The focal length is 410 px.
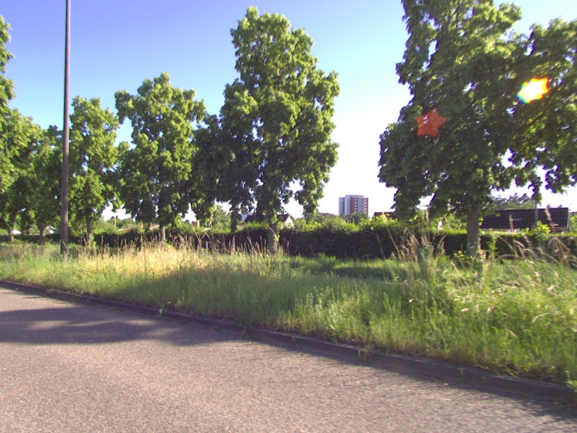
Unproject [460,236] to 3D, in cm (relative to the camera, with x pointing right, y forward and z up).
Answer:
(926, 2374, -107)

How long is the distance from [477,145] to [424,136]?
2.17 meters

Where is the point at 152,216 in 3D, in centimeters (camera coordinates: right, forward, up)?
(-981, 2885, 4)

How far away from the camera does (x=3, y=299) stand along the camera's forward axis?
9.36 meters

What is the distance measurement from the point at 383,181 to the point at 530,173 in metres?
6.86

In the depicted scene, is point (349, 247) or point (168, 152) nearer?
point (349, 247)

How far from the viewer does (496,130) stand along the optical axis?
17.6 m

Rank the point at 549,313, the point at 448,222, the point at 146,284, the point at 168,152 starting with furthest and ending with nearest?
1. the point at 168,152
2. the point at 448,222
3. the point at 146,284
4. the point at 549,313

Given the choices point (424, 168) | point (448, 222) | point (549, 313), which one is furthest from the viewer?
point (448, 222)

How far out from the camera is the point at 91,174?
3830 cm

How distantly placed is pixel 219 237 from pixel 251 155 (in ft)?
35.2

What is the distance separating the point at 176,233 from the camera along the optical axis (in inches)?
1457

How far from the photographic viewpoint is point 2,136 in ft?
65.1

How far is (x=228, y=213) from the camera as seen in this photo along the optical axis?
2609cm

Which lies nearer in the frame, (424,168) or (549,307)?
(549,307)

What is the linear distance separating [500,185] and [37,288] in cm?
1805

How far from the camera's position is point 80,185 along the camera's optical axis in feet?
122

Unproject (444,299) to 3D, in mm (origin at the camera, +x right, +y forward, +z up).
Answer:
(1996, 5605, -1045)

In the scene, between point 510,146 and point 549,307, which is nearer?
point 549,307

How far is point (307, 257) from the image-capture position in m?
28.5

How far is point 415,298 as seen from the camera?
6713mm

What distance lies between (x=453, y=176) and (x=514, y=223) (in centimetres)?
1357

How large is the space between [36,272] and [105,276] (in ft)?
12.4
